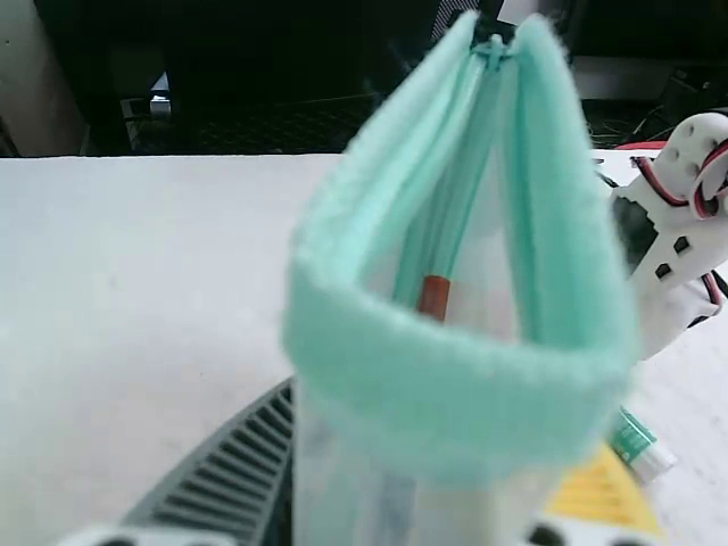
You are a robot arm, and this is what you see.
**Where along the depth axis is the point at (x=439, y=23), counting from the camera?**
The depth at the point at (x=439, y=23) is 659 millimeters.

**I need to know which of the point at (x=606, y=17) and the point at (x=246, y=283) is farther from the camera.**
Depth comparison of the point at (x=606, y=17) and the point at (x=246, y=283): the farther is the point at (x=606, y=17).

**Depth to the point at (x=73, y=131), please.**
The image puts the point at (x=73, y=131) at a depth of 1093 millimeters.

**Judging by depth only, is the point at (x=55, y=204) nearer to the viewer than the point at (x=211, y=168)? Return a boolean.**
true

